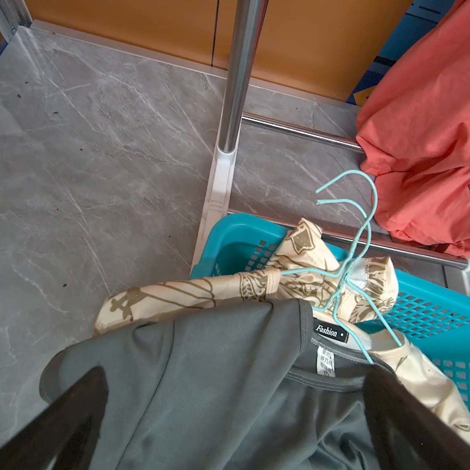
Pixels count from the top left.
<question>quick one: in the image, would the grey t-shirt @ (216,387) go down or up to get to the cream patterned cloth @ (310,252)?</question>
<answer>up</answer>
<question>In the frame, is the cream patterned cloth @ (310,252) left or right of the gripper jaws?</question>
<answer>right</answer>
<question>Would the gripper be moving away from the grey t-shirt @ (216,387) if it shifted to the right?</question>
<answer>yes</answer>
<question>Does 0.05 m of forward motion undershoot the grey t-shirt @ (216,387), in terms of where the gripper's fingertips end up?</question>
<answer>yes</answer>
